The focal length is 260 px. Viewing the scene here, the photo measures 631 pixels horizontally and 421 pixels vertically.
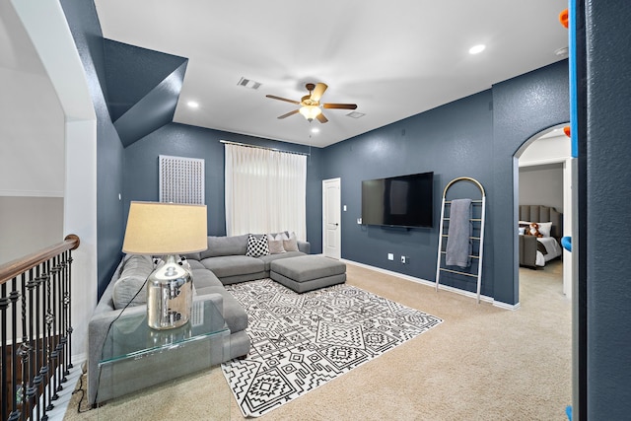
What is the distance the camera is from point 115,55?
8.33ft

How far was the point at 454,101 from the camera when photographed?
390cm

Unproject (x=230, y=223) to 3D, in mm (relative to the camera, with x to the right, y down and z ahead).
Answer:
(-1753, 264, 5246)

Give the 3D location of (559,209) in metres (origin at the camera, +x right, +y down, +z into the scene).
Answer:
(6.11, -0.02, 6.39)

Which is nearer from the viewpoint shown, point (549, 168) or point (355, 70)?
point (355, 70)

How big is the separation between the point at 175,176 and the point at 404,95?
421 centimetres

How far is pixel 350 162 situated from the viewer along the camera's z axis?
589 cm

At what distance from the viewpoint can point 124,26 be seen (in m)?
2.28

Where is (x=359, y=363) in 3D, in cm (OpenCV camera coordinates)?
(36, 125, 209)

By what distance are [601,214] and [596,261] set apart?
0.31 ft

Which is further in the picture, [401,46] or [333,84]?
[333,84]

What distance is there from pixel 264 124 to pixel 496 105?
369 centimetres

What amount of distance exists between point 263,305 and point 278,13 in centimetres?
310

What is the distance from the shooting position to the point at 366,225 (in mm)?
5508

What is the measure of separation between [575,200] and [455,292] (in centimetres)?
381

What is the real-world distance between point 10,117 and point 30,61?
639 millimetres

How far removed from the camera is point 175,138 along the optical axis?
481 cm

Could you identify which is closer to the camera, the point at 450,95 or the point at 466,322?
the point at 466,322

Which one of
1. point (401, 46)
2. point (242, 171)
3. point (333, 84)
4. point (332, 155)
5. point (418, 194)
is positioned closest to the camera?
point (401, 46)

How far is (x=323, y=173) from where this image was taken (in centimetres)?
674

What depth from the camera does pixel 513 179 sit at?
3180mm

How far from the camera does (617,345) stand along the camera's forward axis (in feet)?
1.54

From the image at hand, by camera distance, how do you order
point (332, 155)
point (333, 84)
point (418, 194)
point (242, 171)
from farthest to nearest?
1. point (332, 155)
2. point (242, 171)
3. point (418, 194)
4. point (333, 84)
